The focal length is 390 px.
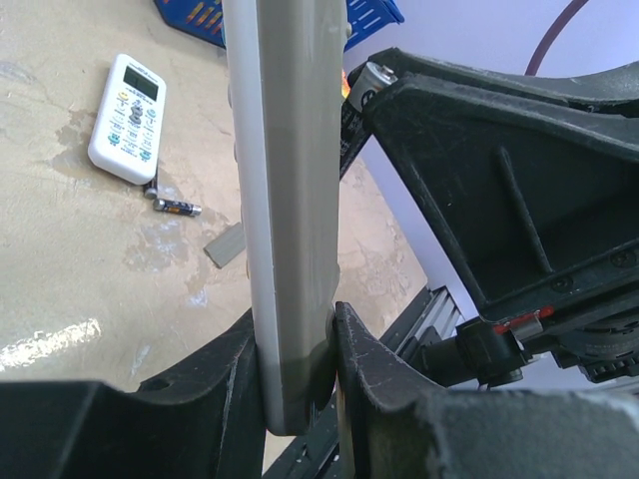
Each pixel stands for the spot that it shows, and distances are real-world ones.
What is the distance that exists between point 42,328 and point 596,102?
278 mm

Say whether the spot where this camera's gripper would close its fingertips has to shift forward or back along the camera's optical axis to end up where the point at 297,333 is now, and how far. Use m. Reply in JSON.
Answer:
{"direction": "back", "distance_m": 0.052}

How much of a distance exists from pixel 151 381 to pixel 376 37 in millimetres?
875

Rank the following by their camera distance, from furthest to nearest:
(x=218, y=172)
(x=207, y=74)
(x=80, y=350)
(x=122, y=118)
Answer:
(x=207, y=74), (x=218, y=172), (x=122, y=118), (x=80, y=350)

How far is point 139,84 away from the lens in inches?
13.53

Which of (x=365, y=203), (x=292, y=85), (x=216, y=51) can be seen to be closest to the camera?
(x=292, y=85)

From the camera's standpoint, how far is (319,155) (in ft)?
0.272

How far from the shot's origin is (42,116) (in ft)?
0.917

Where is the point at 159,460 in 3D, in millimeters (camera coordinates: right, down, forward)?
(-22, 28, 50)

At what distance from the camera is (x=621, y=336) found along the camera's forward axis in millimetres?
184

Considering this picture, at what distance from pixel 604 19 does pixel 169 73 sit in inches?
26.92

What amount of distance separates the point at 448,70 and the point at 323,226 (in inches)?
1.97

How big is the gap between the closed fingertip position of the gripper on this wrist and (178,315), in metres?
0.181

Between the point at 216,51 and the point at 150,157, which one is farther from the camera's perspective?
the point at 216,51

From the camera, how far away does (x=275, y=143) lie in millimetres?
75

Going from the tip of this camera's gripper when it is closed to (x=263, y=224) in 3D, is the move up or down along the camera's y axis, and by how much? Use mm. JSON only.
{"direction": "up", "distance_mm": 28}

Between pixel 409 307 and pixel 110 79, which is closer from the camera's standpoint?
pixel 110 79

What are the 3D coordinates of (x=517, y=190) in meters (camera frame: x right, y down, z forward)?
(0.053, -0.014, 0.106)

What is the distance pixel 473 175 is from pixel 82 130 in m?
0.311

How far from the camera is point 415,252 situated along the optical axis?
2.705 ft

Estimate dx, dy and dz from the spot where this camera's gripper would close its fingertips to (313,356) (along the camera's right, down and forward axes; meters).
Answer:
(0.005, 0.006, -0.046)

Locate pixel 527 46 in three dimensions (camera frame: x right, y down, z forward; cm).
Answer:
(36.3, -35.3, 69.2)

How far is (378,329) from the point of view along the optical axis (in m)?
0.532

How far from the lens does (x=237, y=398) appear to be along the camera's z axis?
0.079 m

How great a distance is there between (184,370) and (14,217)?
8.92 inches

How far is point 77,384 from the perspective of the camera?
1.34 inches
